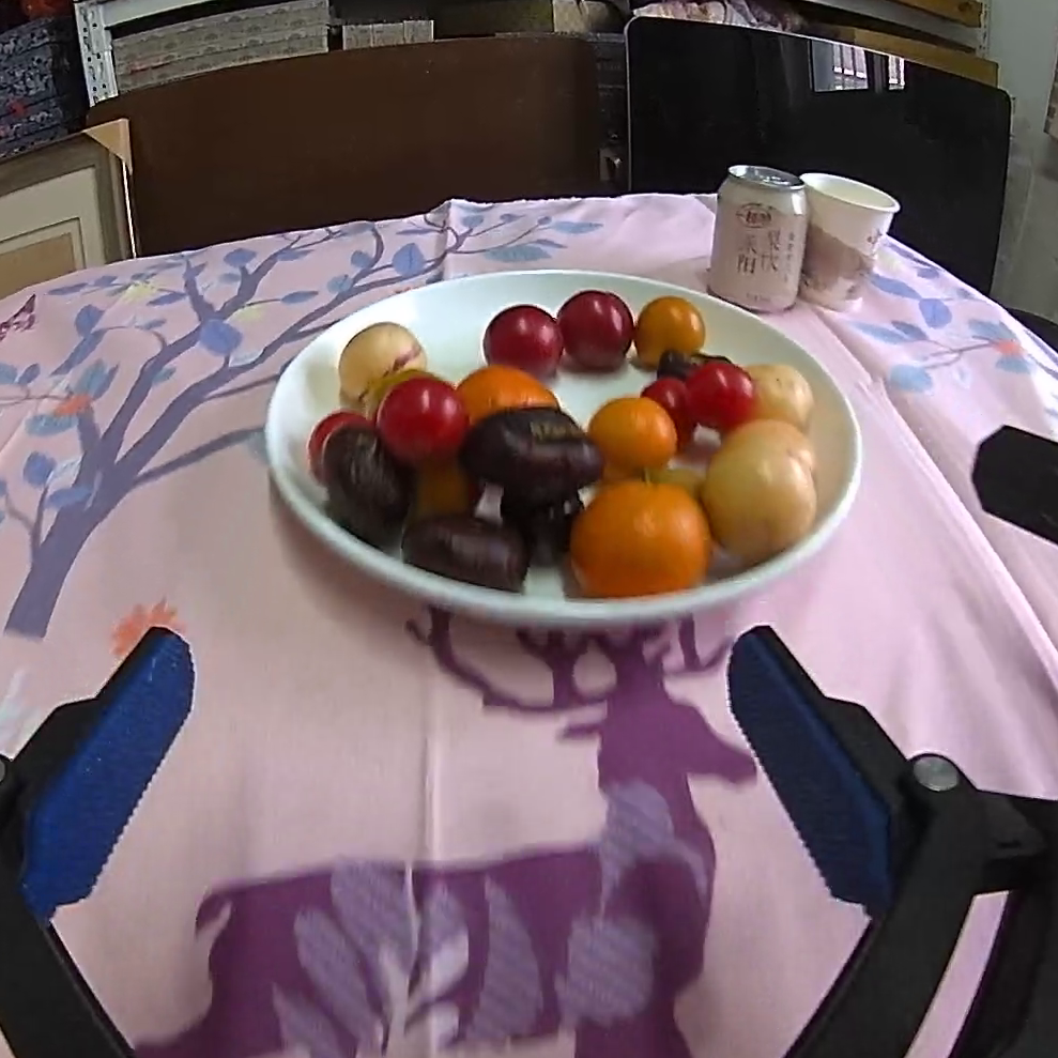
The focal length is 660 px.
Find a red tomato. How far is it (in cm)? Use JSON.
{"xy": [424, 420], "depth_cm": 21.1}
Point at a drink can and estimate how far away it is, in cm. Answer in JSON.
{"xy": [763, 203], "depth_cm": 36.4}
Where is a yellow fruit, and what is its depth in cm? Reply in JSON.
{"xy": [763, 503], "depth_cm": 19.7}
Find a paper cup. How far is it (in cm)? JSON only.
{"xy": [845, 213], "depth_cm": 35.9}
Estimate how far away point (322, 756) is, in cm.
18.3
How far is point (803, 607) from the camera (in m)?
0.216
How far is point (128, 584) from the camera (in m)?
0.239
